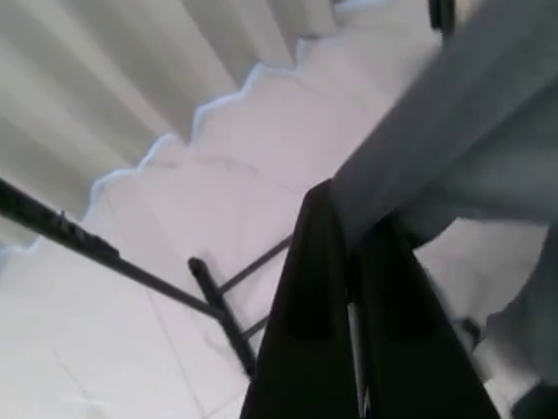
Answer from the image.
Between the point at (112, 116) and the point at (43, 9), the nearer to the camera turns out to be the point at (43, 9).
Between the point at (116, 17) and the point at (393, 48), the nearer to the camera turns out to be the point at (116, 17).
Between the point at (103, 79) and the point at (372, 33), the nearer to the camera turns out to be the point at (103, 79).
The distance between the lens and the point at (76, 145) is 1.37 meters.
